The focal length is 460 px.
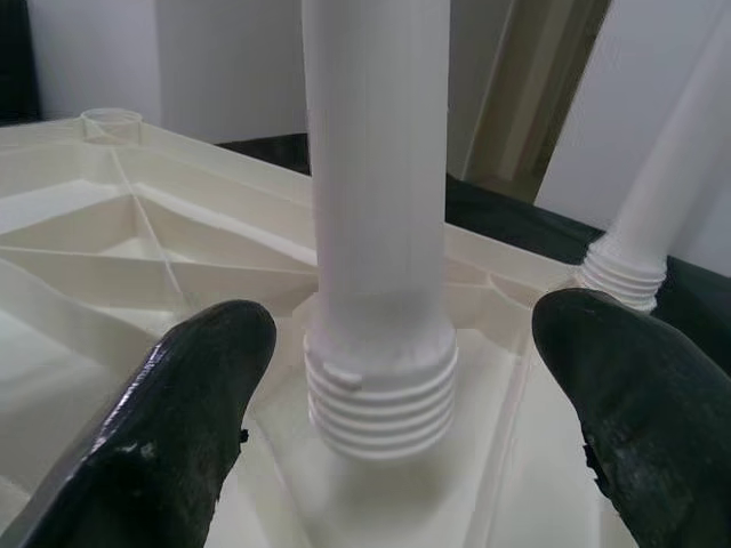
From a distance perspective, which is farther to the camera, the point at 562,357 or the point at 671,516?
the point at 562,357

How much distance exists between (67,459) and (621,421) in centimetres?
7.7

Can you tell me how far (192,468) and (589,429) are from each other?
66 millimetres

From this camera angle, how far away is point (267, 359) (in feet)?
0.326

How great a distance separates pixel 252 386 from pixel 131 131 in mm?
273

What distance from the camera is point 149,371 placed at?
0.067 m

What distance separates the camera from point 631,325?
7.7cm

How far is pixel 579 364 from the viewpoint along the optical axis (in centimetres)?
8.2

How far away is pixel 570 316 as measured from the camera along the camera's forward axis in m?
0.088

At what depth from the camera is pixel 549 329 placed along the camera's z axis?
9.5 cm

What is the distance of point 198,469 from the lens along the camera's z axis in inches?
2.57

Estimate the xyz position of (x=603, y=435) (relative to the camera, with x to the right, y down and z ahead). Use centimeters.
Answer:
(3.9, 2.8, 7.6)

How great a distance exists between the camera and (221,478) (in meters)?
0.074

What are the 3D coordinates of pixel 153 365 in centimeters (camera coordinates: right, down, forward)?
(-3.2, 1.5, 6.8)

